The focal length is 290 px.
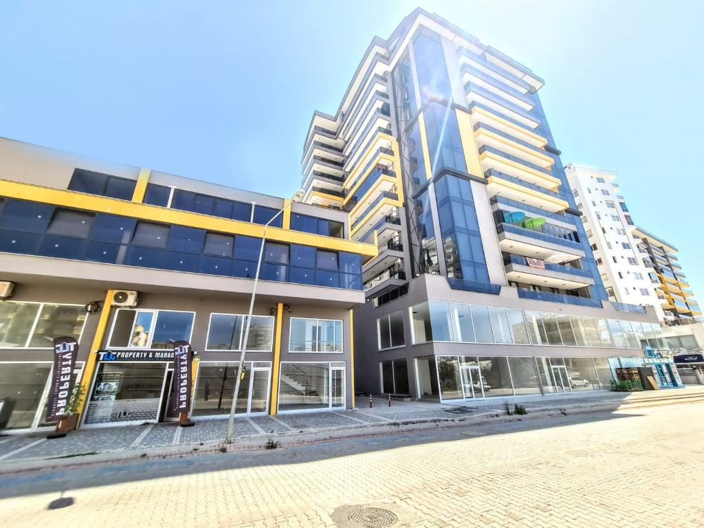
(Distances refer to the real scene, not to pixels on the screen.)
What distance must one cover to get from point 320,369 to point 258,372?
11.9ft

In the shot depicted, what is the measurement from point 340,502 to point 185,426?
430 inches

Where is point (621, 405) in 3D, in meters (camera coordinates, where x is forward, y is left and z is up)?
(19.12, -17.73, -9.35)

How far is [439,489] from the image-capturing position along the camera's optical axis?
5953 mm

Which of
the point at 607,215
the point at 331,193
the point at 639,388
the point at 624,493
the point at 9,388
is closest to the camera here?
the point at 624,493

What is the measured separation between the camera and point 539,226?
35.3 meters

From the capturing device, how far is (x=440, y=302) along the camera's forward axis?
23.3 metres

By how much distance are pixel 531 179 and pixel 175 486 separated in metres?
45.5

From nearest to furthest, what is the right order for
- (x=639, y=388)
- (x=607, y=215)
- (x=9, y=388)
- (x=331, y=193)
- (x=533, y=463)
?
1. (x=533, y=463)
2. (x=9, y=388)
3. (x=639, y=388)
4. (x=331, y=193)
5. (x=607, y=215)

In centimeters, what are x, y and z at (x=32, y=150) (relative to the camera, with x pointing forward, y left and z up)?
(1469, 1616, 576)

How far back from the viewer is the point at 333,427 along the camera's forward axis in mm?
12516

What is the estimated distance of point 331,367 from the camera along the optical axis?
59.8ft

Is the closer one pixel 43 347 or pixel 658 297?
pixel 43 347

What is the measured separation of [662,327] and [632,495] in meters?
71.8

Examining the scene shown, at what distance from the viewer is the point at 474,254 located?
28.0 meters

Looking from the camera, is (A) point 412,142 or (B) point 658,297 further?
(B) point 658,297

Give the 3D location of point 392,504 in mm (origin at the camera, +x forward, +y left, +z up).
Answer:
(5371, -744, -4458)

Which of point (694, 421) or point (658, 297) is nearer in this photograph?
point (694, 421)

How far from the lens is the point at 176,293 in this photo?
15.6m

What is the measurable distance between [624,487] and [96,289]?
20.5 m

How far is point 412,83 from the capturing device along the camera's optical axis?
37.8 metres

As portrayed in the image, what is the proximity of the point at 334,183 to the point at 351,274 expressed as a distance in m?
31.3

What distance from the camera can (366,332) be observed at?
30750 millimetres
